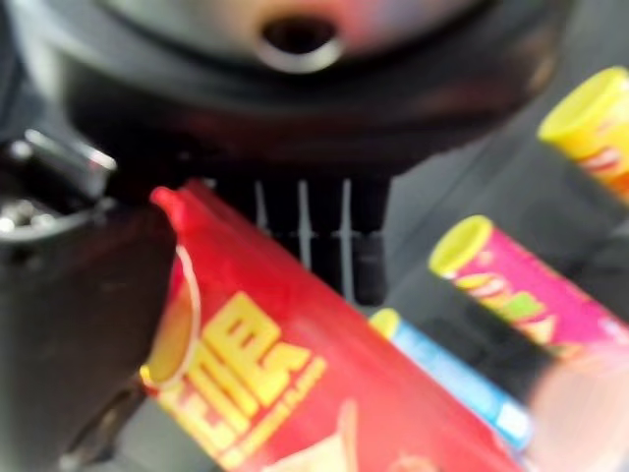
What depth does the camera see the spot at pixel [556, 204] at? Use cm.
35.6
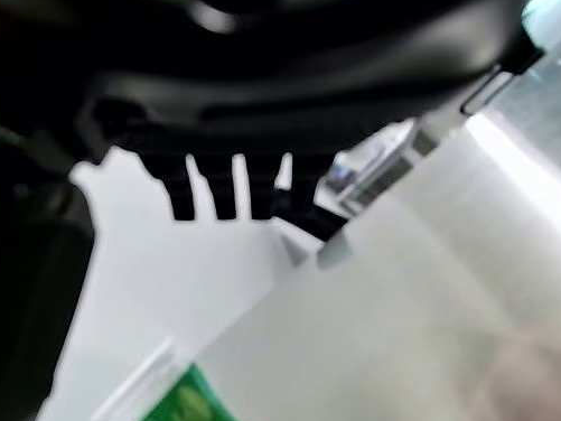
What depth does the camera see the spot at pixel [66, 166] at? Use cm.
6.1
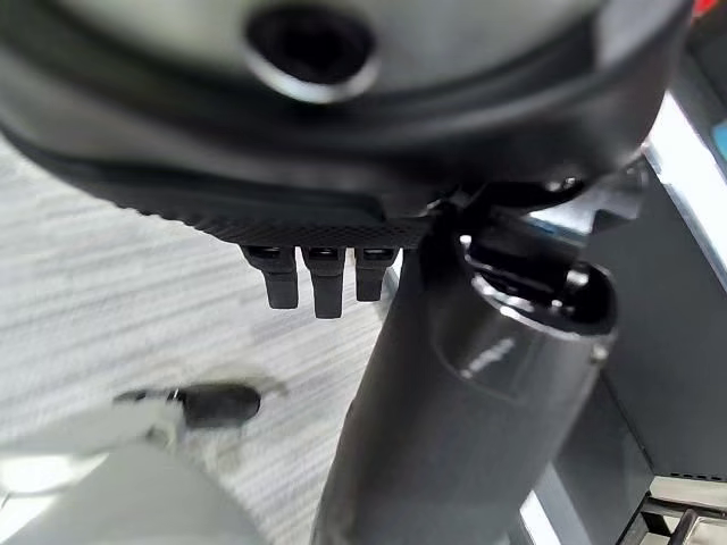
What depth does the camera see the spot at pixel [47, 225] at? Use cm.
51.6
